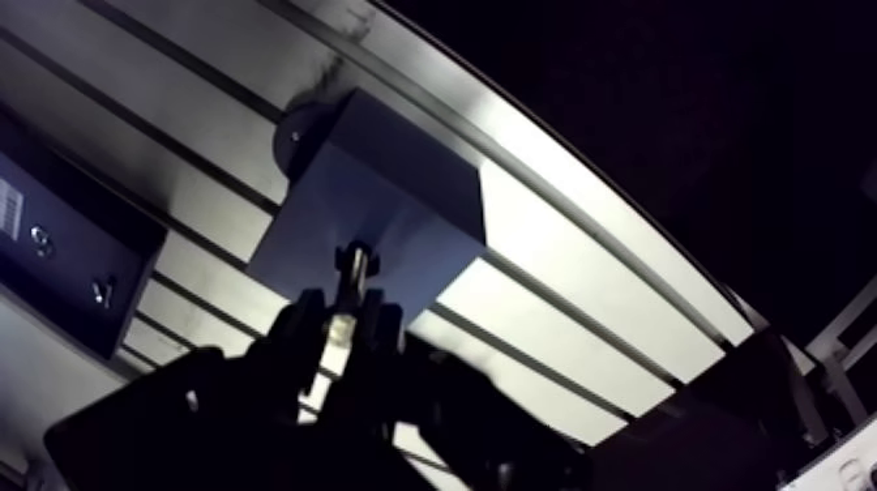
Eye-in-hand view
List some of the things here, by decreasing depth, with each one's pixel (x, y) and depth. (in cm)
1. dark blue box: [81, 255], 28.7 cm
2. dark blue box: [372, 176], 18.0 cm

